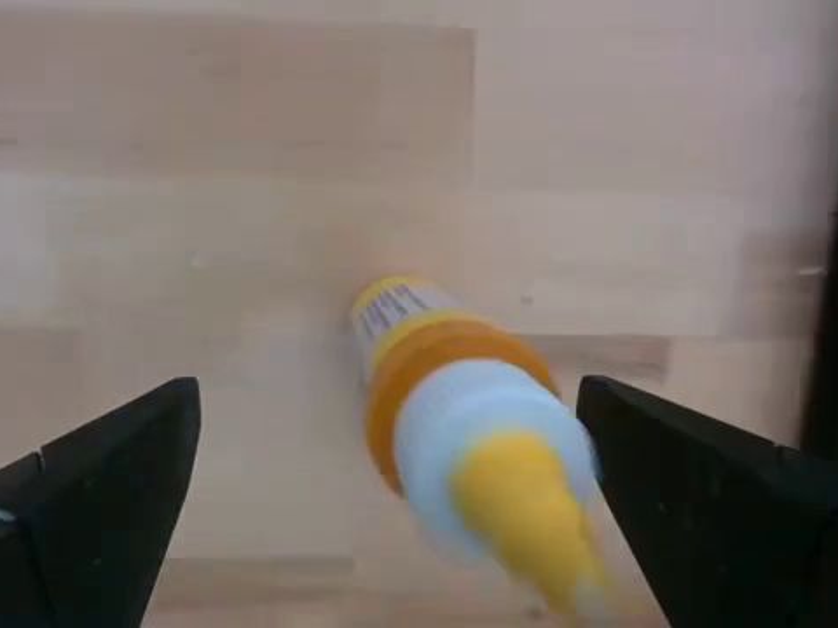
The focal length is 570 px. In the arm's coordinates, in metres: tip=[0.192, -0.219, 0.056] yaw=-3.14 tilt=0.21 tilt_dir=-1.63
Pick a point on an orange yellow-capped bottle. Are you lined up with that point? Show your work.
Orange yellow-capped bottle: pixel (479, 442)
Spot straight below the gripper: (405, 407)
Error right in the picture ≈ 0.006 m
Error up in the picture ≈ 0.005 m, after correcting for the viewing angle (in raw pixels, the point is below the landing spot)
Picture right, in the arm's axes = (cos(yaw), sin(yaw)) = (cos(-3.14), sin(-3.14)) = (-1.000, -0.002)
Picture up, in the arm's axes = (-sin(yaw), cos(yaw)) = (0.002, -1.000)
Move = error right × picture right + error up × picture up = 0.006 × (-1.000, -0.002) + 0.005 × (0.002, -1.000) = (-0.006, -0.005) m
New position = tip + move = (0.192, -0.219) + (-0.006, -0.005) = (0.186, -0.224) m
Distance to move = √((-0.006)² + (-0.005)²) = 0.008 m
Lined up (within 0.02 m)? 0.008 < 0.02, so yes
